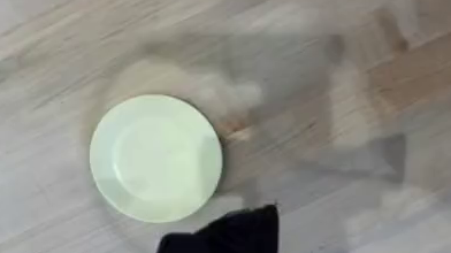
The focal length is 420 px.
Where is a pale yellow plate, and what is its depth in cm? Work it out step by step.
Pixel: (155, 145)
Opposite edges: (90, 159), (221, 159)
Size in pixels = 221 − 90 = 131 px
Physical size ≈ 11.5 cm
Depth = focal length × physical size ÷ size in pixels = 420 × 11.5 ÷ 131 = 36.9 cm
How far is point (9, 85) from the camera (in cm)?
35.7
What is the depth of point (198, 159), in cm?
37.9
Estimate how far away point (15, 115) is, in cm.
36.2
